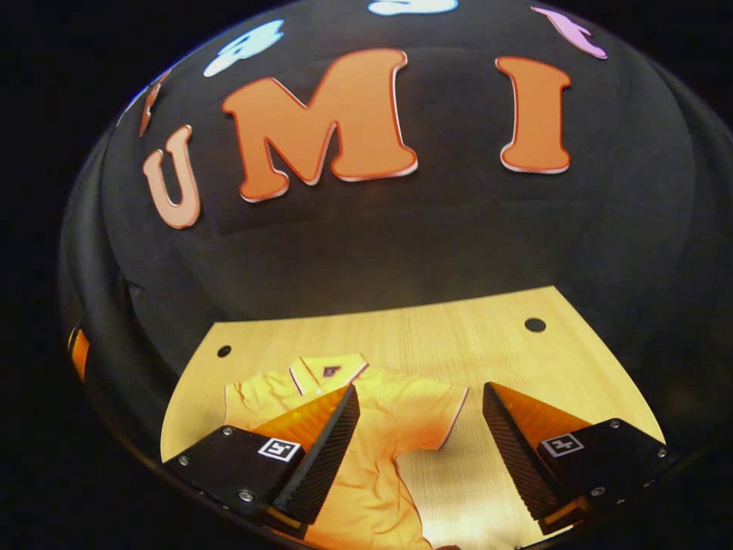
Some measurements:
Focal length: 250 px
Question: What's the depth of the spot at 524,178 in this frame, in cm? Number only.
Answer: 36.5

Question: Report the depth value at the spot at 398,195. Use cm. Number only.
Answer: 42.6

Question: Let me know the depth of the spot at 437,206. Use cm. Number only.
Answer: 43.3

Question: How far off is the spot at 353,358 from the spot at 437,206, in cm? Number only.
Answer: 38.6

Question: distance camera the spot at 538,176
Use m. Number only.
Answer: 0.355

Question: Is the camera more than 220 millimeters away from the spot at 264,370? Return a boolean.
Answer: True

